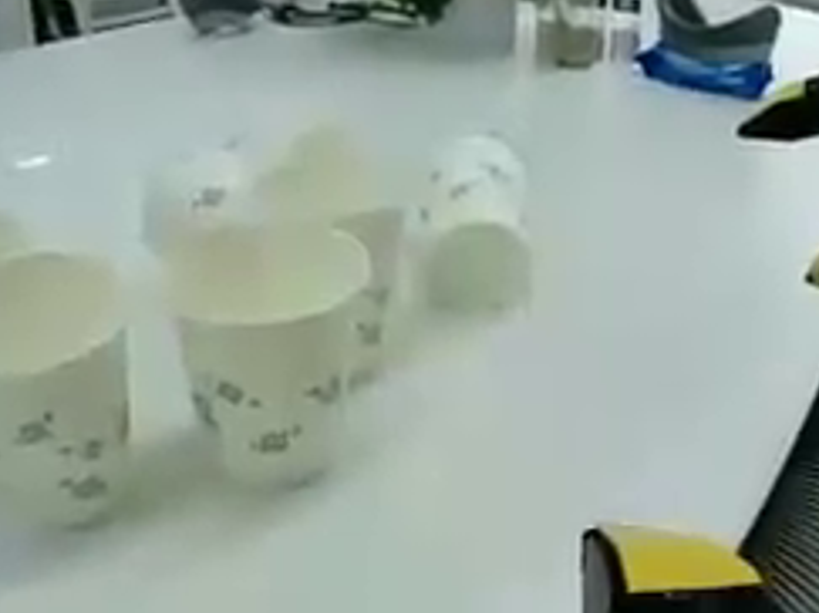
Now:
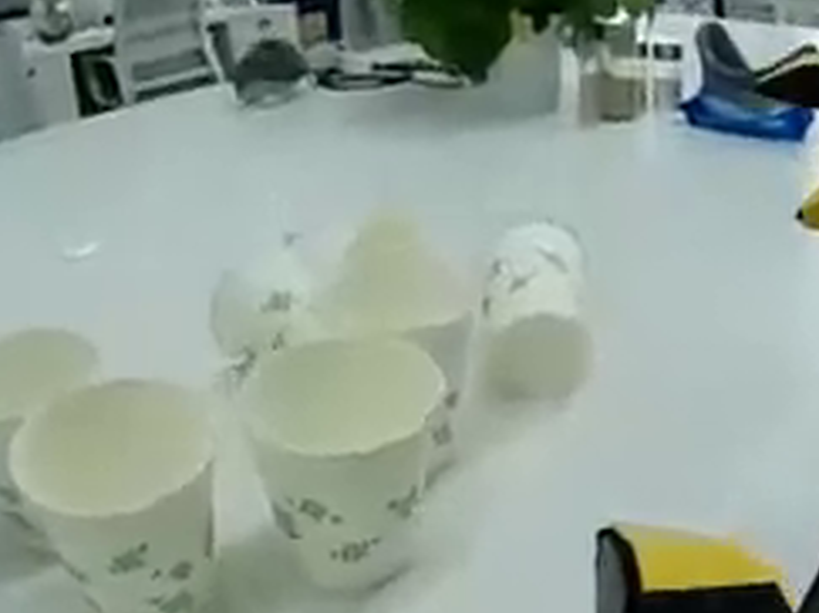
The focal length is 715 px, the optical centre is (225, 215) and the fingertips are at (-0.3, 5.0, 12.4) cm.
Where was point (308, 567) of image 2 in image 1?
[228, 458]
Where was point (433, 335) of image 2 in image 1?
[363, 221]
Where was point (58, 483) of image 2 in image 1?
out of view
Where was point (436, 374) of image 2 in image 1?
[362, 256]
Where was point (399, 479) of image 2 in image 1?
[319, 363]
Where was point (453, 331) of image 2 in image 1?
[384, 219]
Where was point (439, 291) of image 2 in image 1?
[374, 186]
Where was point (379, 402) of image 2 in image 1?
[299, 276]
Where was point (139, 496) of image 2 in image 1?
[44, 360]
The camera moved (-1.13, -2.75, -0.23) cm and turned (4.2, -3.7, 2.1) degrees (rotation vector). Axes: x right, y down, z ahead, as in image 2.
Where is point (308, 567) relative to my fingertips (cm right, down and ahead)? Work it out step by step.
Same point in image 1: (228, 458)
Lens distortion: too large to triangulate
Depth ≈ 25.4 cm
Right of the camera ≈ 3.2 cm
Down from the camera ≈ 13.8 cm
From the fingertips = (right, down, depth) - fingertips = (3.2, 13.8, 25.4) - (-0.3, 5.0, 12.4) = (3.5, 8.8, 13.0) cm
Between the fingers? no
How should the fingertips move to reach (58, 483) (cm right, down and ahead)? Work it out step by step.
Same point in image 1: out of view, so can't triangulate
Depth ≈ 22.1 cm
Right of the camera ≈ -5.5 cm
Down from the camera ≈ 8.9 cm
From the fingertips = (right, down, depth) - fingertips = (-5.5, 8.9, 22.1) - (-0.3, 5.0, 12.4) = (-5.2, 3.9, 9.7) cm
Between the fingers? no
